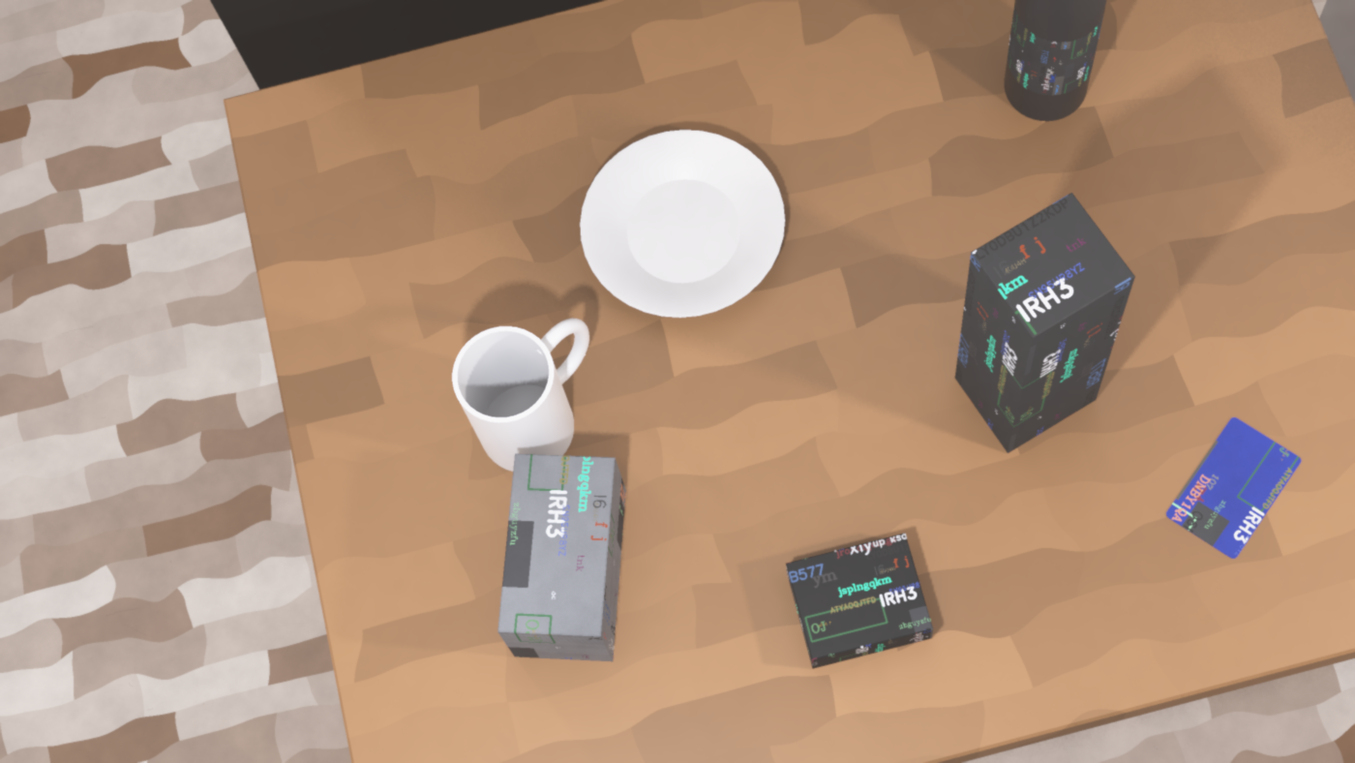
Estimate the distance from the camera to the plate at column 682, row 224. Round it.
1.5m

Estimate how far the plate at column 682, row 224 lies from the box at column 562, row 558 in the physical scene. Round it.
0.3m

What's the as-the-crow-flies distance from the mug at column 516, row 383 to pixel column 1145, row 337? Round it.
0.4m

Does the mug at column 516, row 383 lie beyond 2m of the camera?
No

From this vantage point, how far off is pixel column 559, row 433? Round it.
1.4m

what depth is pixel column 249, row 633 at
Round it.
2.2m

